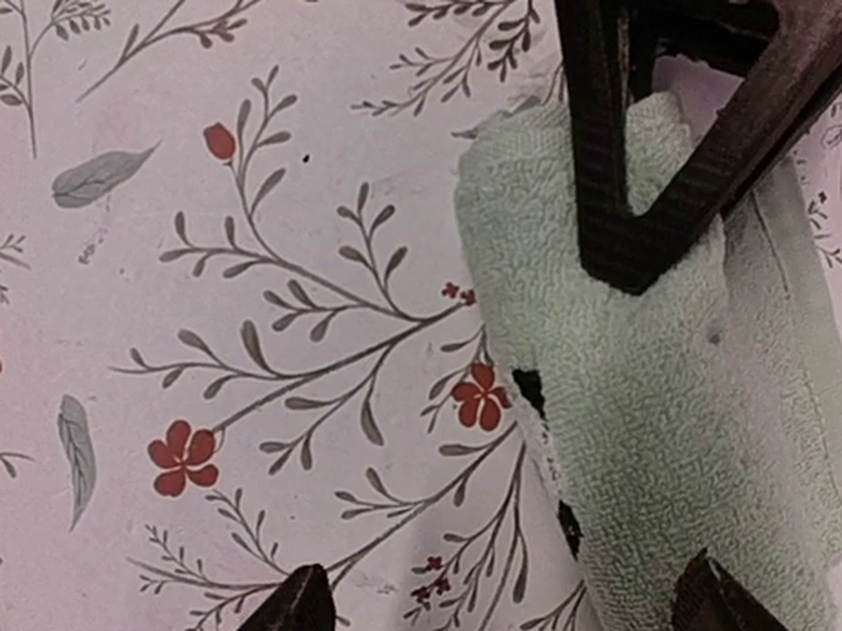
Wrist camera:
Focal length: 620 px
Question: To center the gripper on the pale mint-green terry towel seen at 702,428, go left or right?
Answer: Right

